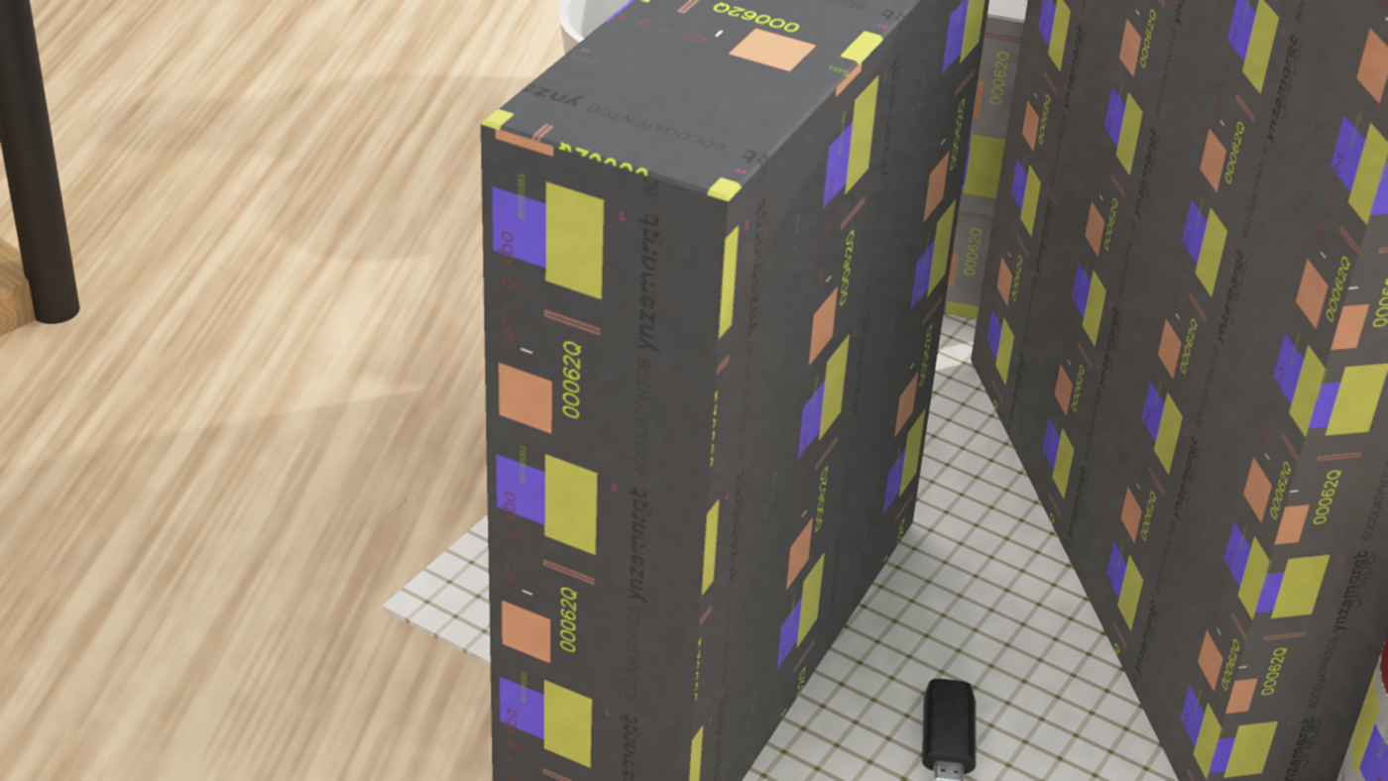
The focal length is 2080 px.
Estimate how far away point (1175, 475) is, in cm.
57.4
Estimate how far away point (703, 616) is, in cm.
50.1
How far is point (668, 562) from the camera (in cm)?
49.4
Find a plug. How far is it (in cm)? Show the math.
Position in the image: (949, 729)
Edges: (923, 729), (976, 729)
Size in the image = 976 − 923 = 53 px
True size ≈ 1.5 cm
Depth = focal length × true size ÷ size in the image = 2080 × 1.5 ÷ 53 = 58.9 cm
